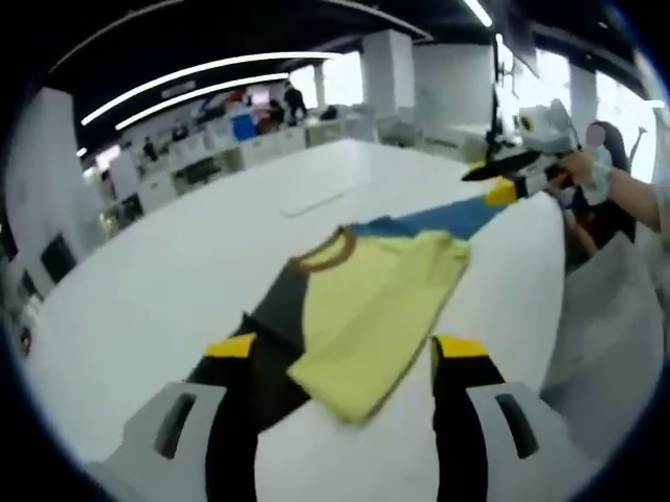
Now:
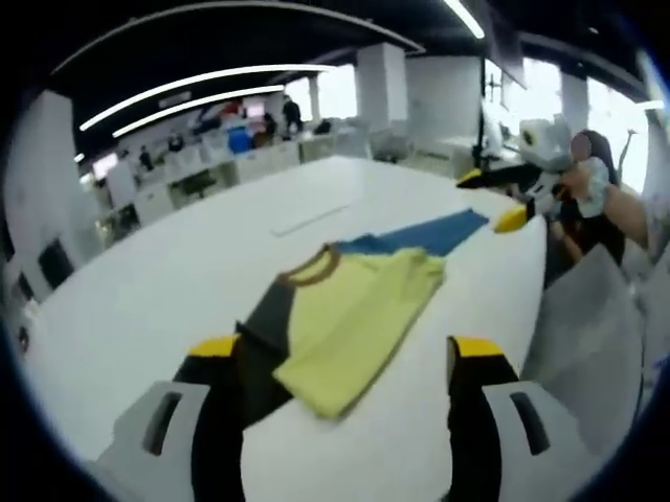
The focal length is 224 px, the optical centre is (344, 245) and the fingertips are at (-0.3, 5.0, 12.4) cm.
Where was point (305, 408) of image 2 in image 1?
[325, 410]
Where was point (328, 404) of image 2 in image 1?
[351, 406]
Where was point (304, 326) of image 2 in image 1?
[320, 317]
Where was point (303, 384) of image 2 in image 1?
[321, 383]
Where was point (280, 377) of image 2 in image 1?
[294, 375]
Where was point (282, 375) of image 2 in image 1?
[296, 373]
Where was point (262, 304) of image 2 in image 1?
[272, 292]
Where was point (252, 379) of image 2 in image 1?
[266, 378]
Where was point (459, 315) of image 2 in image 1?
[487, 300]
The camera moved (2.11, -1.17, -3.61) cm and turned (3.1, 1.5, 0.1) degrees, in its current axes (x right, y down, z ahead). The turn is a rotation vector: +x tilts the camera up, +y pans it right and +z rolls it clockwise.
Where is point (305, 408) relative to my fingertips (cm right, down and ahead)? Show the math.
Same point in image 1: (325, 410)
Lens distortion: too large to triangulate
Depth ≈ 20.7 cm
Right of the camera ≈ -4.5 cm
Down from the camera ≈ 19.0 cm
Offset = (right, down, depth) - fingertips = (-4.5, 19.0, 20.7) - (-0.3, 5.0, 12.4) = (-4.2, 14.0, 8.3) cm
If I closed now, would that point be between the fingertips? no
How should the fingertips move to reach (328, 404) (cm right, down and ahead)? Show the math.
Same point in image 1: (351, 406)
Lens distortion: too large to triangulate
Depth ≈ 21.0 cm
Right of the camera ≈ -1.8 cm
Down from the camera ≈ 18.4 cm
Offset = (right, down, depth) - fingertips = (-1.8, 18.4, 21.0) - (-0.3, 5.0, 12.4) = (-1.5, 13.4, 8.6) cm
If I closed now, would that point be between the fingertips? no
